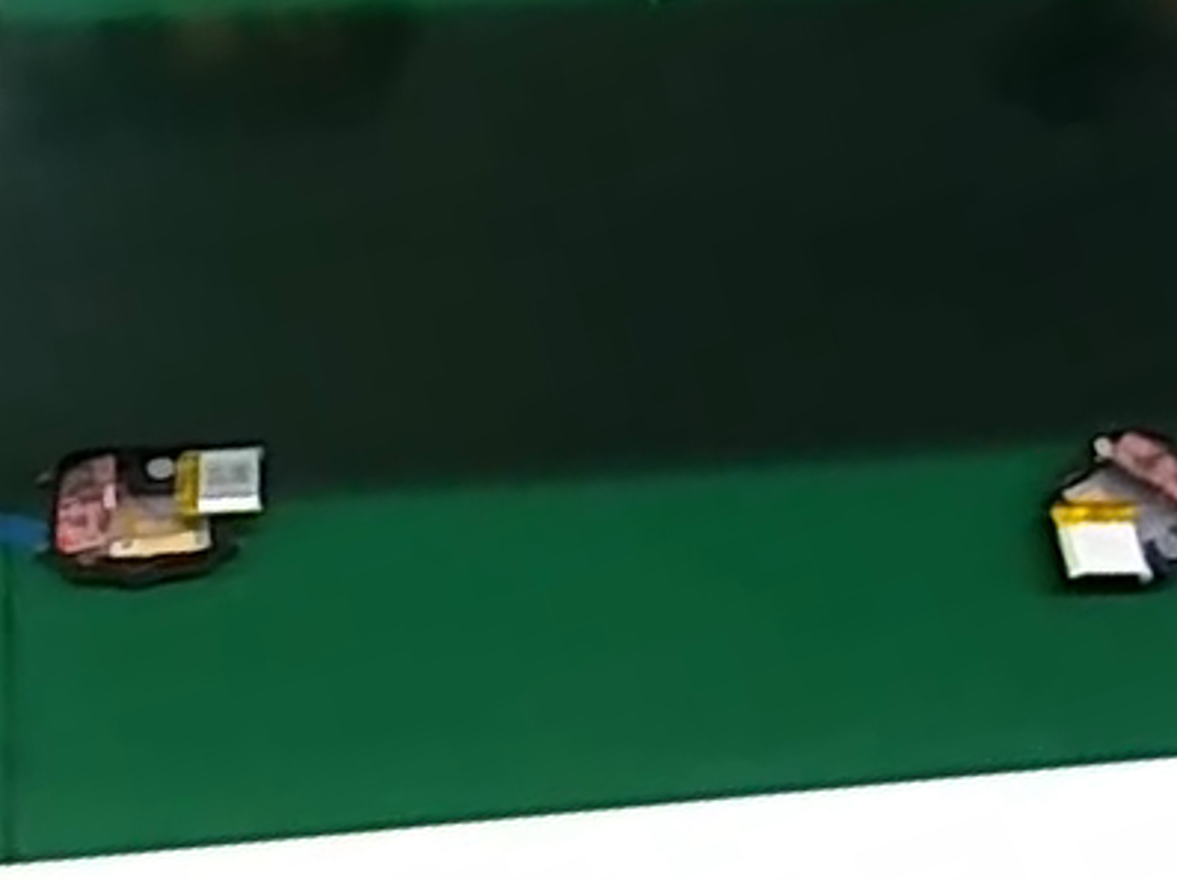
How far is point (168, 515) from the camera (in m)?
0.44
